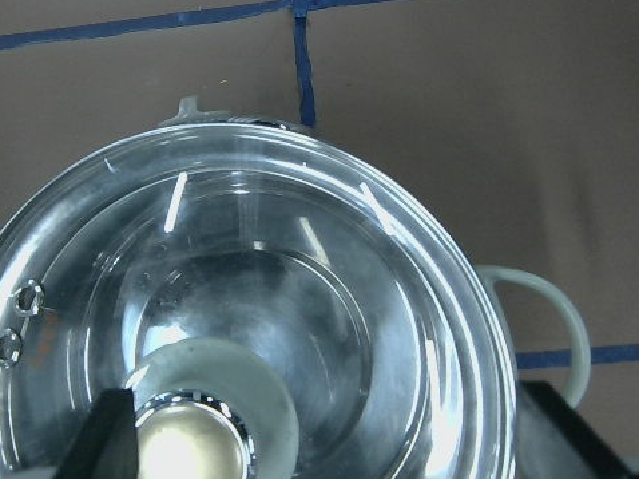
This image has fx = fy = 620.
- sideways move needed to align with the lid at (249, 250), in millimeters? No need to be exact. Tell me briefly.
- From here, 27 mm to the left.
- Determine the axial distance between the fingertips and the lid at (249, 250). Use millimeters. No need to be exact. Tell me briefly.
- Estimated 191 mm.
